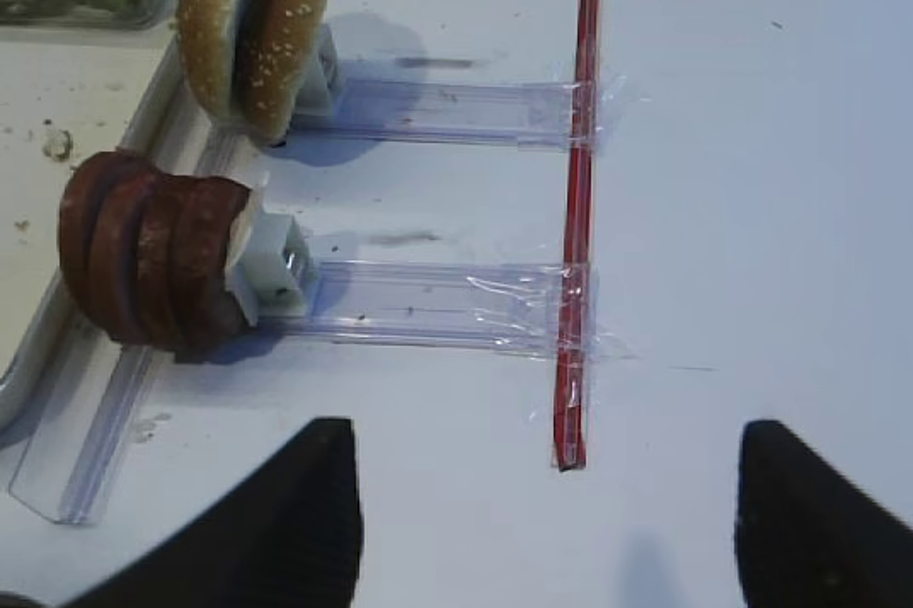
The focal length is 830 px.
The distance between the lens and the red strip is 30 cm.
